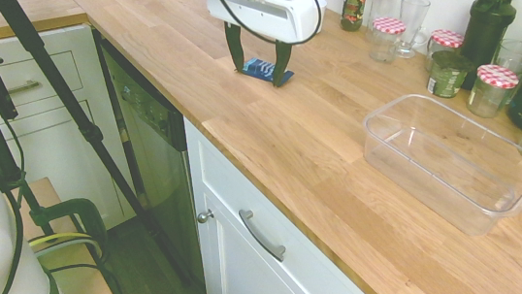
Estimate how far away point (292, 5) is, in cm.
56.3
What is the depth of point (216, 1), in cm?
64.3
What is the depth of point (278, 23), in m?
0.602
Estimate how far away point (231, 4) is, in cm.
63.0
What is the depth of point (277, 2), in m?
0.583
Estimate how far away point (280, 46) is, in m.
0.633
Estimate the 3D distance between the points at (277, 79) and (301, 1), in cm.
15.7
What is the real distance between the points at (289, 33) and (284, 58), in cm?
6.2
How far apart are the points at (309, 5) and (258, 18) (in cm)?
9.2
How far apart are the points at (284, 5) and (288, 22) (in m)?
0.027
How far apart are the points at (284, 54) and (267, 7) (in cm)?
8.5
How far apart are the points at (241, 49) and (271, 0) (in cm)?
13.9
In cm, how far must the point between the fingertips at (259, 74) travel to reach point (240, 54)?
5.0
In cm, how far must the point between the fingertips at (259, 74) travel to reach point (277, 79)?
5.1
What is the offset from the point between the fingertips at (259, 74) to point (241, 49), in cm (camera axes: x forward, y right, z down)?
-1.1, -3.2, -4.5
